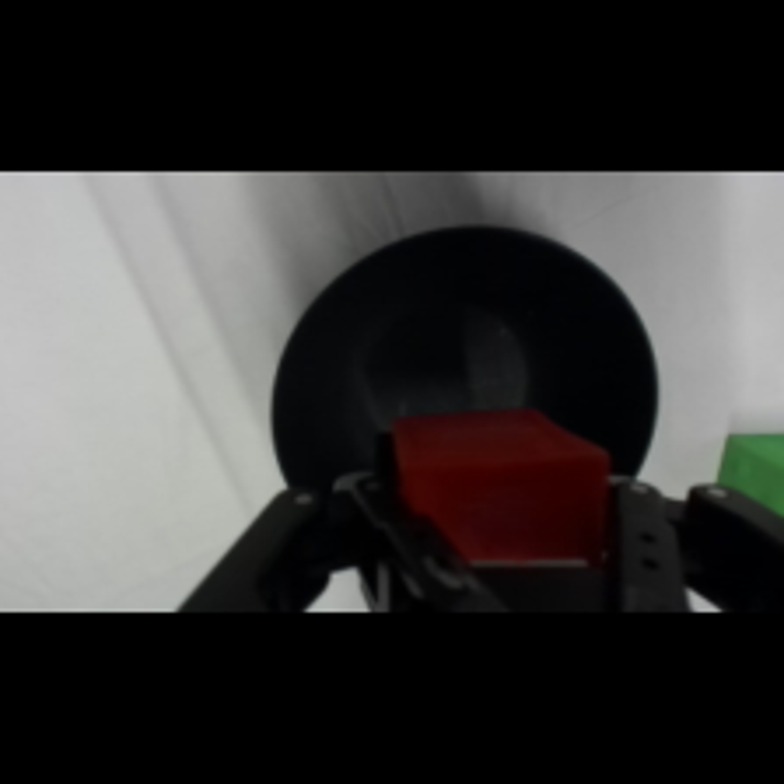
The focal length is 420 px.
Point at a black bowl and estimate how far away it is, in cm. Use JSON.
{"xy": [460, 320], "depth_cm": 23.5}
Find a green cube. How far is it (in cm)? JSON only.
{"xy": [754, 467], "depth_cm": 24.5}
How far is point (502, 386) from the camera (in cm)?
24.8
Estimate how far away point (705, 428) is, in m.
0.259
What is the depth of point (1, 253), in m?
0.231
